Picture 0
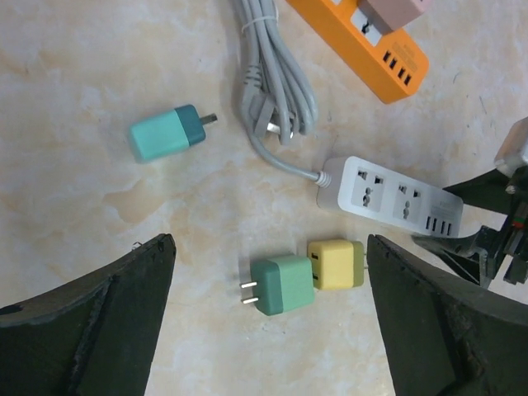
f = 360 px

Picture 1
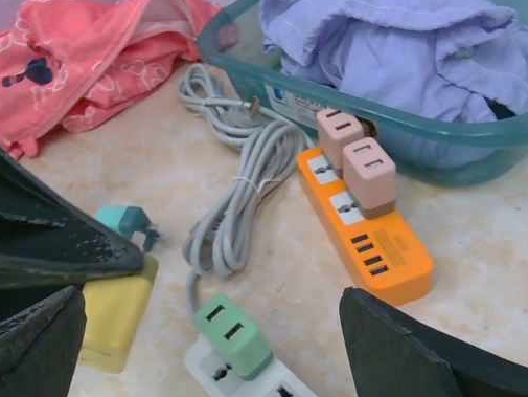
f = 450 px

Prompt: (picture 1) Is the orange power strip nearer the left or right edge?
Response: right

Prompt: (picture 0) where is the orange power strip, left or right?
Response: right

